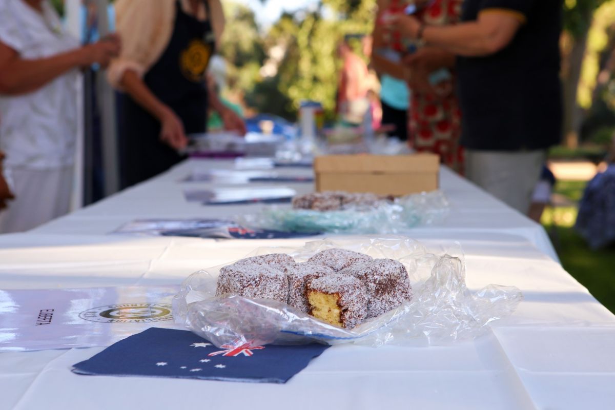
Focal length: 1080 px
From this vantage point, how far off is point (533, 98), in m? 2.176
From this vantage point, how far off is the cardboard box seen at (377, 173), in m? 1.793
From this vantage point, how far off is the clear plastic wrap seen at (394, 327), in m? 1.118
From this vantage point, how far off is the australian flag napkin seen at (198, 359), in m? 1.071
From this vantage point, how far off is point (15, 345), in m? 1.104
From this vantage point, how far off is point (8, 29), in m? 2.141
